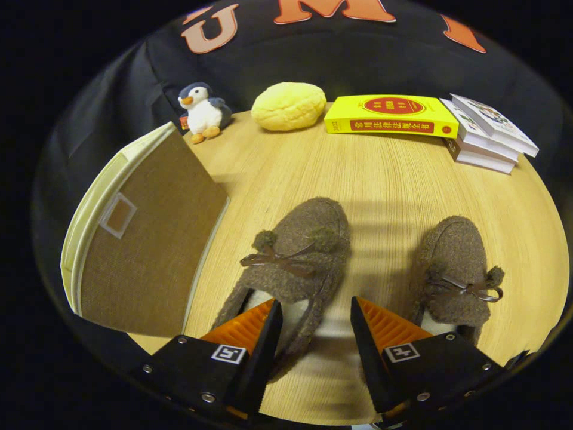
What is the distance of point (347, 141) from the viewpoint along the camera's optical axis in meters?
0.34

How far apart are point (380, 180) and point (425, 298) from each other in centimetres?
20.9

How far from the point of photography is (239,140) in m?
0.45

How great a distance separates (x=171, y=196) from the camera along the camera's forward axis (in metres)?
0.20

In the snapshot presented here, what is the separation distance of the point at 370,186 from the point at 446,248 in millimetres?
162

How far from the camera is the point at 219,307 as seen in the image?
21.3 cm

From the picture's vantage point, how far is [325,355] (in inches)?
5.81

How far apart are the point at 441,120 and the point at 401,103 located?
0.390ft

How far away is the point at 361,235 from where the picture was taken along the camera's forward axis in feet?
0.73

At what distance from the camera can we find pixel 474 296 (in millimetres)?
80

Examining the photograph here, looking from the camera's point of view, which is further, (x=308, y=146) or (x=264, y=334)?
(x=308, y=146)

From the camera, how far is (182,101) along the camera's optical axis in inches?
15.84

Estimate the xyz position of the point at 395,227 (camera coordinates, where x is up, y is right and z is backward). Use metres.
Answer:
(-0.017, 0.133, -0.214)

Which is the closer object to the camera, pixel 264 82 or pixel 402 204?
pixel 402 204

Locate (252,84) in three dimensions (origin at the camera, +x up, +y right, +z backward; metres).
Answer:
(0.550, -0.151, -0.562)

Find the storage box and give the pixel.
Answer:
(144,239)

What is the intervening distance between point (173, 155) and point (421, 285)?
0.29m

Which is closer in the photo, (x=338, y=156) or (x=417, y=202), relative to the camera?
(x=417, y=202)
